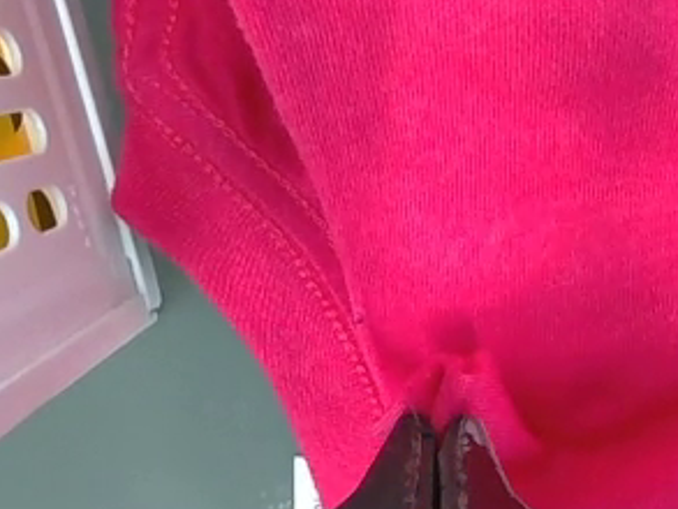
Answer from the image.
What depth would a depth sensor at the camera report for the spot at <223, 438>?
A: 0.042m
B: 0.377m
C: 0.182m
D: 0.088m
C
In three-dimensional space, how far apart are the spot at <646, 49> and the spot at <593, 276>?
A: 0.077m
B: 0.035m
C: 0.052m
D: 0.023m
B
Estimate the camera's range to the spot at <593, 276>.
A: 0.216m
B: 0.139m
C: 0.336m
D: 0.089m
B
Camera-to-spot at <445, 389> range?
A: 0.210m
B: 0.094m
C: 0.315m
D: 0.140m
D
